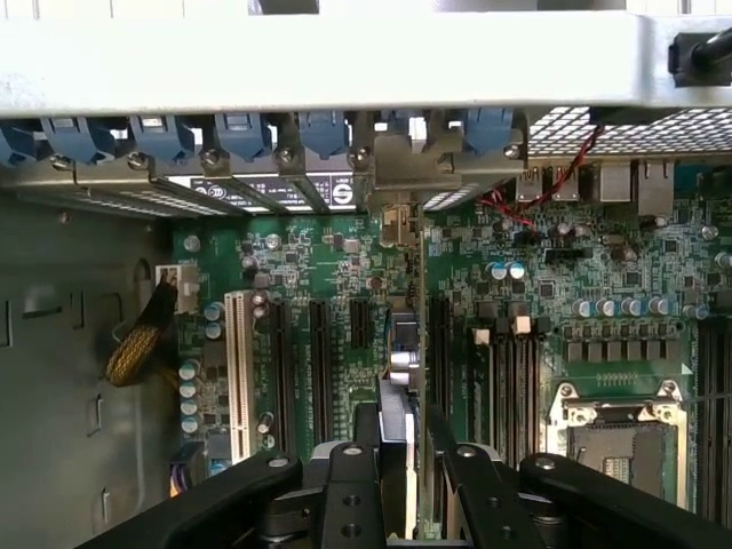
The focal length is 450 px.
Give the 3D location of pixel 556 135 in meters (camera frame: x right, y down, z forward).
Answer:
(0.069, -0.052, 0.162)

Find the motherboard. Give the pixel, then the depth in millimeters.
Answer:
(343, 276), 233 millimeters

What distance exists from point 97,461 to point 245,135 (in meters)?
0.145

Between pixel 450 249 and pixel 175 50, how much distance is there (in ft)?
0.573

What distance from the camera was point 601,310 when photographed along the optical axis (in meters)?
0.230

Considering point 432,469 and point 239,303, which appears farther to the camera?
point 239,303

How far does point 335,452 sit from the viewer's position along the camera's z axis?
0.356ft

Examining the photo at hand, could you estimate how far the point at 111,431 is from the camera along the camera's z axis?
0.184 meters

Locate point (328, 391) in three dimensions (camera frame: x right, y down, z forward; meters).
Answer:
(-0.019, 0.058, 0.234)

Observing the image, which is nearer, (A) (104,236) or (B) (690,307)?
(A) (104,236)

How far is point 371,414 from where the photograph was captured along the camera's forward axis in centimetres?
13.8

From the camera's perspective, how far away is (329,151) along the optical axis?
0.115m

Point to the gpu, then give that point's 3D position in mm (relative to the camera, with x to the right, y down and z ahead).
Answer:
(399,353), at (11, 24, 147)

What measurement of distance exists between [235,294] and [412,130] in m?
0.134

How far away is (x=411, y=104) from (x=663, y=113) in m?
0.054

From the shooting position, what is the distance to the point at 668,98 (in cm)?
8.2

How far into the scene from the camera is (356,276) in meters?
0.233

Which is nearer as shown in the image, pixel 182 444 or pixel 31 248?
pixel 31 248

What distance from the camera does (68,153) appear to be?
11.2cm
